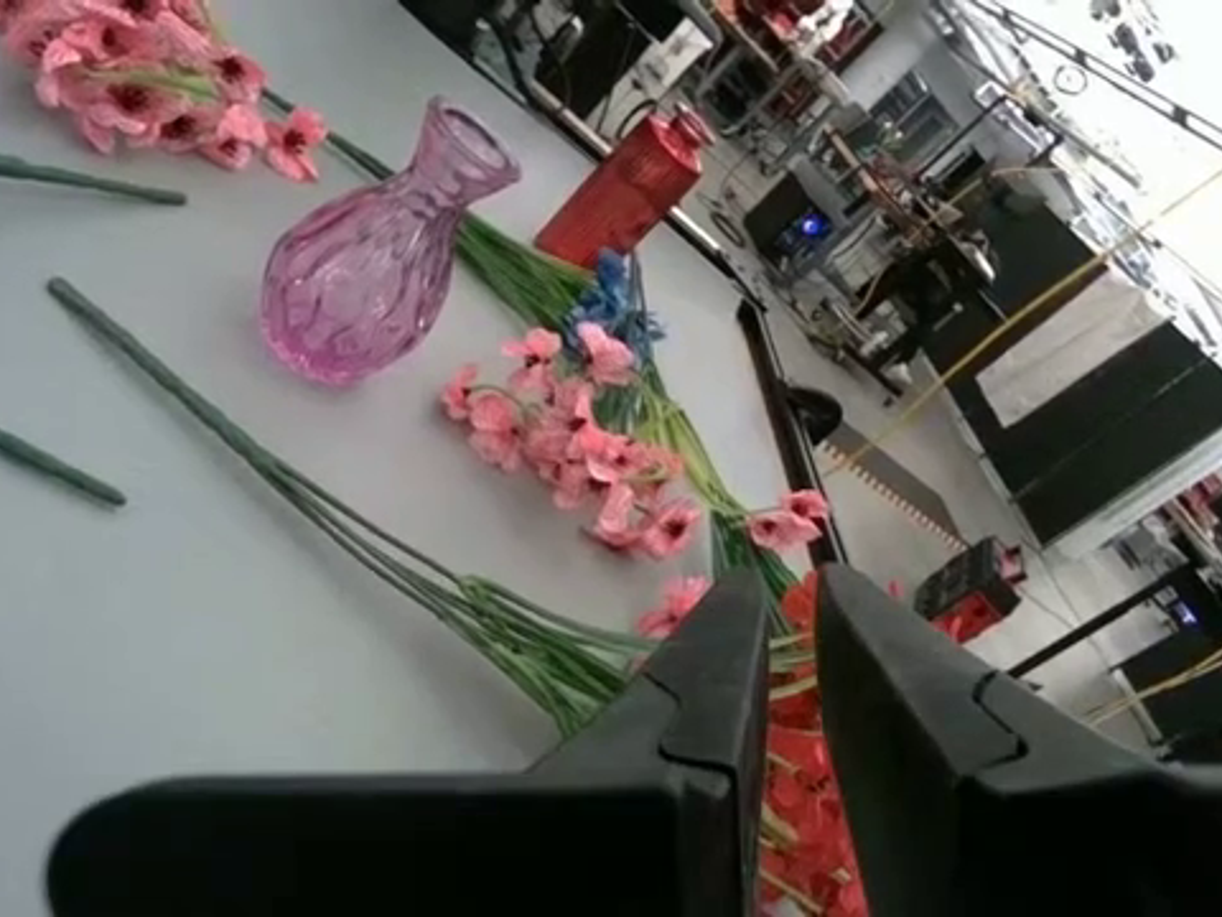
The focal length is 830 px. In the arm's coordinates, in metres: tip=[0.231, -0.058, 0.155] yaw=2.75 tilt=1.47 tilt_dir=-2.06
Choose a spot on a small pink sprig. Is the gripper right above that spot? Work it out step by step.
Small pink sprig: pixel (136, 67)
Where the gripper would land: below the image
Offset right in the image ≈ -0.191 m
Offset up in the image ≈ 0.236 m
Image right, in the arm's axes = (cos(yaw), sin(yaw)) = (cos(2.75), sin(2.75)) = (-0.924, 0.382)
Image up, in the arm's axes = (-sin(yaw), cos(yaw)) = (-0.382, -0.924)
Move = offset right × image right + offset up × image up = -0.191 × (-0.924, 0.382) + 0.236 × (-0.382, -0.924) = (0.086, -0.291) m
Goal = tip + move = (0.231, -0.058) + (0.086, -0.291) = (0.317, -0.349) m
Length of the move = √(0.086² + (-0.291)²) = 0.303 m
Lined up (within 0.02 m)? 0.303 ≥ 0.02, so no
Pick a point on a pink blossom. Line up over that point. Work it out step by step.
Pink blossom: pixel (296, 138)
Where the gripper would land: below the image
Offset right in the image ≈ -0.160 m
Offset up in the image ≈ 0.328 m
Image right, in the arm's axes = (cos(yaw), sin(yaw)) = (cos(2.75), sin(2.75)) = (-0.924, 0.382)
Image up, in the arm's axes = (-sin(yaw), cos(yaw)) = (-0.382, -0.924)
Move = offset right × image right + offset up × image up = -0.160 × (-0.924, 0.382) + 0.328 × (-0.382, -0.924) = (0.023, -0.364) m
Goal = tip + move = (0.231, -0.058) + (0.023, -0.364) = (0.254, -0.422) m
Length of the move = √(0.023² + (-0.364)²) = 0.365 m
Lined up to begin with (within 0.02 m)? 0.365 ≥ 0.02, so no
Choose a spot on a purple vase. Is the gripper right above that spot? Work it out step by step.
Purple vase: pixel (357, 271)
Where the gripper would land: below the image
Offset right in the image ≈ -0.089 m
Offset up in the image ≈ 0.199 m
Image right, in the arm's axes = (cos(yaw), sin(yaw)) = (cos(2.75), sin(2.75)) = (-0.924, 0.382)
Image up, in the arm's axes = (-sin(yaw), cos(yaw)) = (-0.382, -0.924)
Move = offset right × image right + offset up × image up = -0.089 × (-0.924, 0.382) + 0.199 × (-0.382, -0.924) = (0.006, -0.218) m
Goal = tip + move = (0.231, -0.058) + (0.006, -0.218) = (0.237, -0.276) m
Length of the move = √(0.006² + (-0.218)²) = 0.218 m
Lined up (within 0.02 m)? 0.218 ≥ 0.02, so no
